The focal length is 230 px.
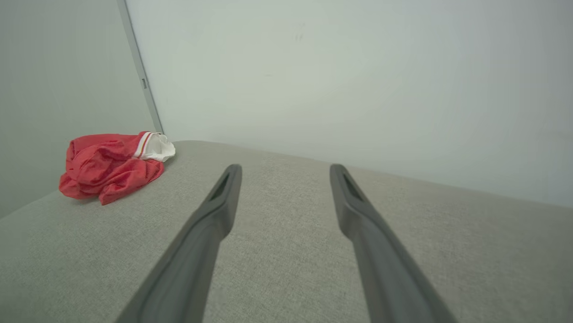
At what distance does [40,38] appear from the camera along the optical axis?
0.612 meters

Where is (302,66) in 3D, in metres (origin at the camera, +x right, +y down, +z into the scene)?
(0.042, -0.253, 0.588)

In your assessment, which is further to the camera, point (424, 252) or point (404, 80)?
point (404, 80)

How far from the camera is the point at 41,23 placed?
0.606 meters

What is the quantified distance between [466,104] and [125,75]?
110.5 cm

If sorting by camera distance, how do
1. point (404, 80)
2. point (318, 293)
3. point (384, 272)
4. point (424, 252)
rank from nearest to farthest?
point (384, 272) → point (318, 293) → point (424, 252) → point (404, 80)

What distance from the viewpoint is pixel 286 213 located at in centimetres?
32.0

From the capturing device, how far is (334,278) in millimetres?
228

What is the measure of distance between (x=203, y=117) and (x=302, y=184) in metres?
0.619

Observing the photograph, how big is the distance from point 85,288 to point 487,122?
2.337ft

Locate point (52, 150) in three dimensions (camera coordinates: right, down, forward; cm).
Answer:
(-77.0, -3.7, 68.9)

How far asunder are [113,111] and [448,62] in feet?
3.527

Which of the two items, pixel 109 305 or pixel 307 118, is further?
pixel 307 118

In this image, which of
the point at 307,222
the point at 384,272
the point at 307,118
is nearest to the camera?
the point at 384,272

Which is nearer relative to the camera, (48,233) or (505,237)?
(505,237)

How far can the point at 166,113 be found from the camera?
965 millimetres

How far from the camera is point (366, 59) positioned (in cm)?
50.9

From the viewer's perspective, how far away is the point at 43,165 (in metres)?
0.673

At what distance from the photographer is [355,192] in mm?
90

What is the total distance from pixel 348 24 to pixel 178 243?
57.3cm

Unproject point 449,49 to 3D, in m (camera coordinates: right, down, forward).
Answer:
(0.324, -0.222, 0.431)

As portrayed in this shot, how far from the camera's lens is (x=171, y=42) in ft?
2.553

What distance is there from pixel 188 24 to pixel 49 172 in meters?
0.672
